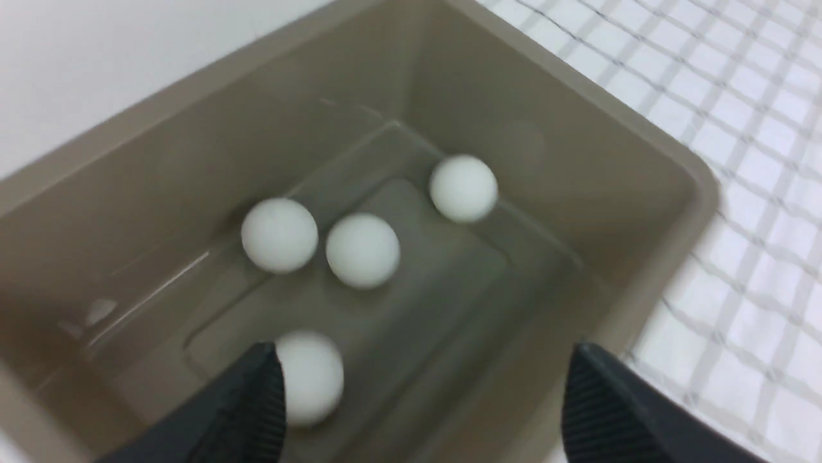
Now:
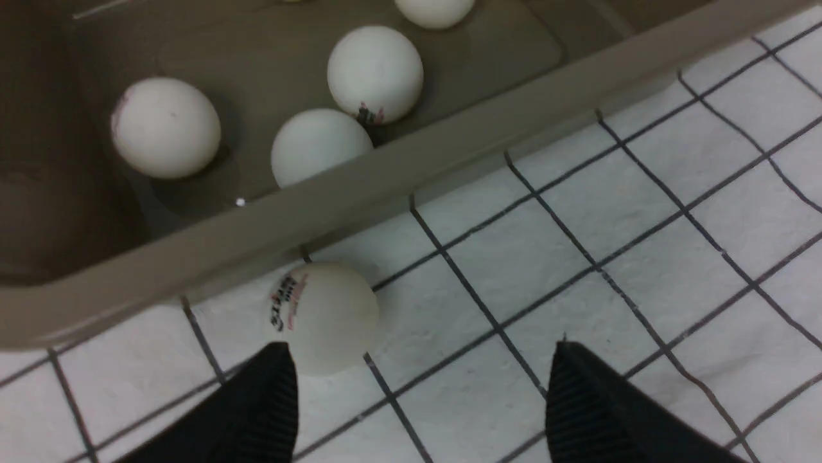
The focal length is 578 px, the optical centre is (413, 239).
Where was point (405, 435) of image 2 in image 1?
out of view
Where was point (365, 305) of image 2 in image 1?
out of view
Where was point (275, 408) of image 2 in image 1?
on the gripper
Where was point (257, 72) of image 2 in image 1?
[263, 310]
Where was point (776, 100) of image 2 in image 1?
hidden
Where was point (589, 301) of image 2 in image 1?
hidden
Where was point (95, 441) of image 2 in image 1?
out of view
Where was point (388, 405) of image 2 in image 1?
out of view
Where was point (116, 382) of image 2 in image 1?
out of view
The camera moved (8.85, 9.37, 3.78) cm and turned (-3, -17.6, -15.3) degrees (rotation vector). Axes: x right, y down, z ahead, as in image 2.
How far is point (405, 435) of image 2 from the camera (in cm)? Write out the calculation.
Match in image 1: out of view, so can't triangulate
Depth by eye: about 21.3 cm
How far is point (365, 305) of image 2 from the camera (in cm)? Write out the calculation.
Match in image 1: out of view, so can't triangulate
Depth by eye: about 20.7 cm
